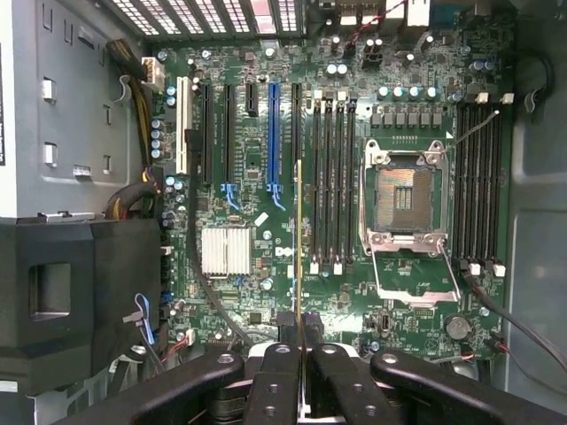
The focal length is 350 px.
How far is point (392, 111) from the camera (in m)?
0.31
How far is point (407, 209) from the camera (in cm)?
30.8
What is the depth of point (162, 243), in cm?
32.8
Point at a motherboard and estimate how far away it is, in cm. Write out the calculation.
Pixel: (355, 157)
Edges: (166, 177), (508, 186)
Span in pixels = √((508 - 166)² + (186 - 177)²) = 342 px
Real span ≈ 30.3 cm
Depth = focal length × real span / span in pixels = 350 × 30.3 / 342 = 31.0 cm
